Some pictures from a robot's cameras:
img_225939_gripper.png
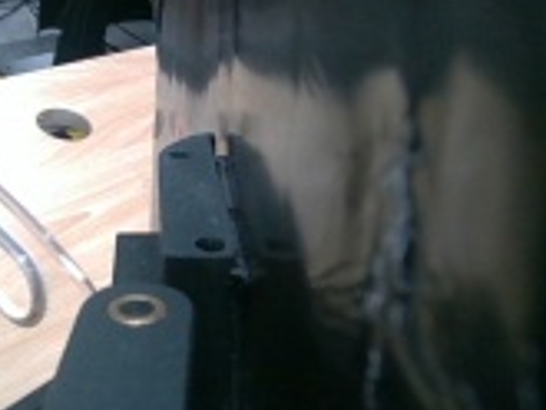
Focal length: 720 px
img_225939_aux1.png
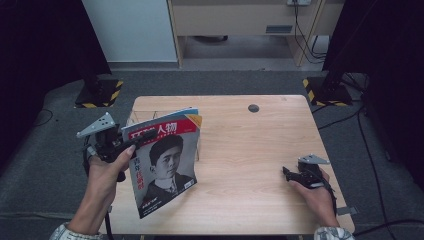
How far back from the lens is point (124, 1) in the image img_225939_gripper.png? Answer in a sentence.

The depth of point (124, 1) in the image img_225939_gripper.png is 70.6 in.

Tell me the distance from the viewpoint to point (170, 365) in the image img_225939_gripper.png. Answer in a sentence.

The z-distance from the camera to point (170, 365) in the image img_225939_gripper.png is 2.6 in.

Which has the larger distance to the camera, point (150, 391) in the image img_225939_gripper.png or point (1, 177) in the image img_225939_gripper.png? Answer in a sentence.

Looking at point (150, 391) in the image img_225939_gripper.png and point (1, 177) in the image img_225939_gripper.png, the one further back is point (1, 177) in the image img_225939_gripper.png.

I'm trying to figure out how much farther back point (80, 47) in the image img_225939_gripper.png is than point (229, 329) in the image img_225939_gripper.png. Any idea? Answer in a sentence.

Relative to the camera, point (80, 47) in the image img_225939_gripper.png is deeper than point (229, 329) in the image img_225939_gripper.png by 65.6 in.

